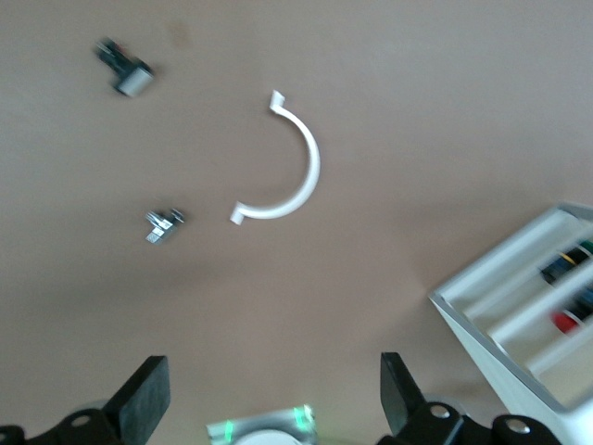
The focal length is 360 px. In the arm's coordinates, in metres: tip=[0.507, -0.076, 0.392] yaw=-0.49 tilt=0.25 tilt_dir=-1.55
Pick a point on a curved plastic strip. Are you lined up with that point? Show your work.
Curved plastic strip: at (284, 208)
Going straight down, the gripper lands at: (259, 190)
Offset right in the picture: about 0.036 m
Offset up in the picture: about -0.026 m
Picture right, in the arm's axes = (cos(yaw), sin(yaw)) = (cos(-0.49), sin(-0.49)) = (0.882, -0.471)
Picture up, in the arm's axes = (-sin(yaw), cos(yaw)) = (0.471, 0.882)
Move = offset right * picture right + offset up * picture up = 0.036 * (0.882, -0.471) + (-0.026) * (0.471, 0.882) = (0.020, -0.040) m
Goal = tip + move = (0.507, -0.076) + (0.020, -0.040) = (0.527, -0.116) m
Distance to move = sqrt(0.020^2 + (-0.040)^2) = 0.045 m
Lined up (within 0.02 m)? 0.045 >= 0.02, so no
